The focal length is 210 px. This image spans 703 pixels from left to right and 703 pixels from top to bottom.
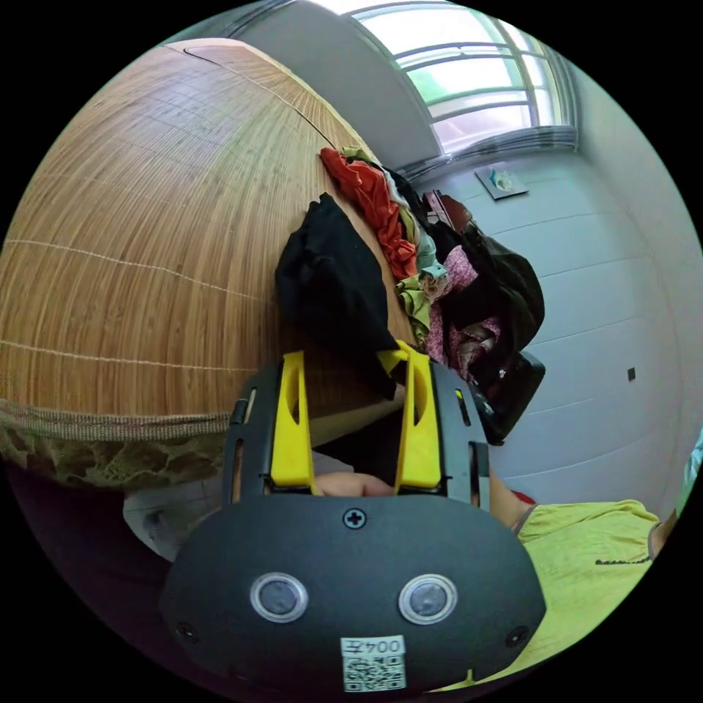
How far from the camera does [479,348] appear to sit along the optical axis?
78.3cm

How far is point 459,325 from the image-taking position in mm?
791

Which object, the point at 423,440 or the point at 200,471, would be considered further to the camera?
the point at 200,471

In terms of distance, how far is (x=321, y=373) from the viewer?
23.7 centimetres

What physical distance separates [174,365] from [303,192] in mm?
349

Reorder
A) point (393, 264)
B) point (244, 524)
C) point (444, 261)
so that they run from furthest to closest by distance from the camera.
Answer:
point (444, 261) → point (393, 264) → point (244, 524)

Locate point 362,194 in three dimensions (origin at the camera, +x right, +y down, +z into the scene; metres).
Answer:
(0.025, -0.445, 0.460)

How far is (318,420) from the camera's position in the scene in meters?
0.230

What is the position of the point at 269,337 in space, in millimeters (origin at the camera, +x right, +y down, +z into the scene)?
(-83, -20, 195)

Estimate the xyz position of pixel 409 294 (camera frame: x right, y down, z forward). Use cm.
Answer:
(16.8, -18.9, 59.0)

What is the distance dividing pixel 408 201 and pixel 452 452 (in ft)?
2.669

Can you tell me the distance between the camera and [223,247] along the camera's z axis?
16.1 centimetres

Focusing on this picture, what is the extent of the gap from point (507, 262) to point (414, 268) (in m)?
0.560

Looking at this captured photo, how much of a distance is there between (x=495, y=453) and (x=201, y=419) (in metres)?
2.261

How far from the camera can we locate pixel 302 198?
0.938ft

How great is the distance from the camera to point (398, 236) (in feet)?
1.980

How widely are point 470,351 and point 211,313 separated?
2.973 ft

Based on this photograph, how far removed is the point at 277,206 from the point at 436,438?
1.061 ft

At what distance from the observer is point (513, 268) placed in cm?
74.7

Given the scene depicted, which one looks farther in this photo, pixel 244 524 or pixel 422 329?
pixel 422 329

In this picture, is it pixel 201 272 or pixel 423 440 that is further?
pixel 201 272

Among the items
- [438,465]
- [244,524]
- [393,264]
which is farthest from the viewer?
[393,264]

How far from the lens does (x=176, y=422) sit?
0.106 metres
